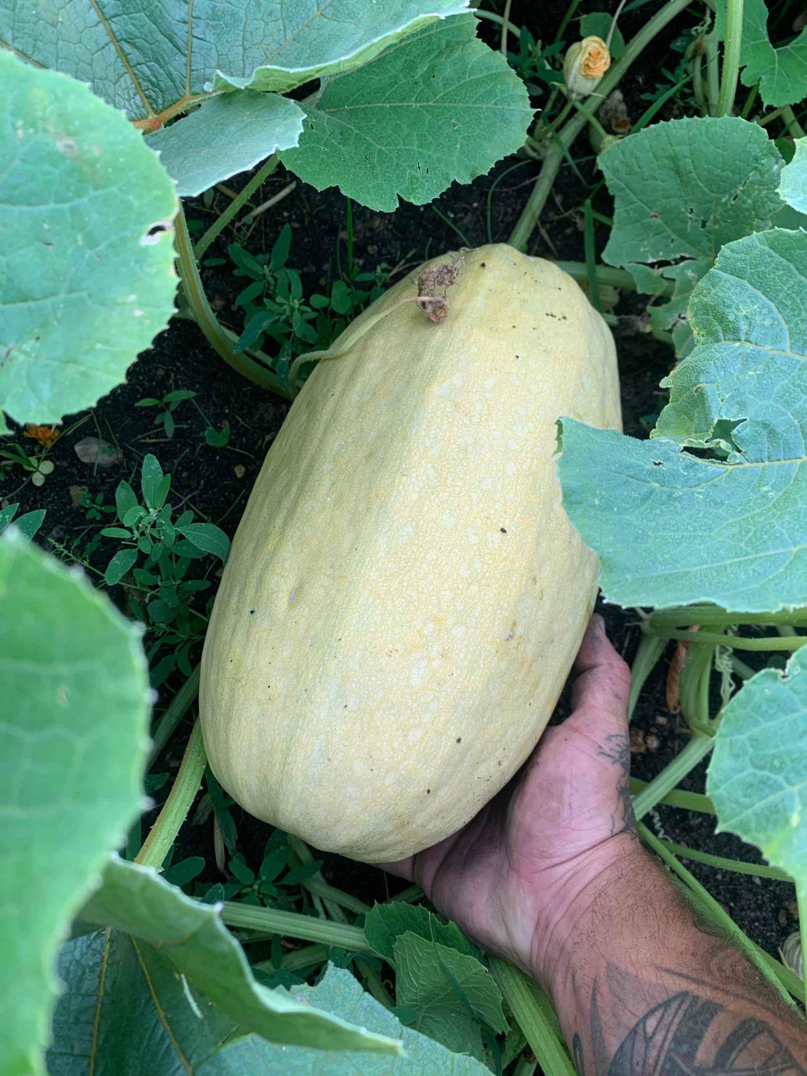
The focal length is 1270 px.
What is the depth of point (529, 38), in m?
0.85
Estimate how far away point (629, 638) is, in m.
0.89
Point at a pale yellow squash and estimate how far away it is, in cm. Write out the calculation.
Location: (411, 568)
Endpoints: (312, 844), (523, 258)
Apparent size = sqrt((523 - 312)^2 + (844 - 258)^2) = 623 px
Actual size: about 33.2 cm
Depth = focal length * actual size / apparent size = 1270 * 33.2 / 623 = 67.7 cm
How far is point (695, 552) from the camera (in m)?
0.59
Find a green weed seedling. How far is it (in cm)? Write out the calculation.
Location: (159, 548)
Endpoints: (144, 460), (172, 621)
Apparent size = sqrt((172 - 144)^2 + (621 - 460)^2) = 163 px
Actual size: about 9.6 cm
Depth = focal length * actual size / apparent size = 1270 * 9.6 / 163 = 74.8 cm
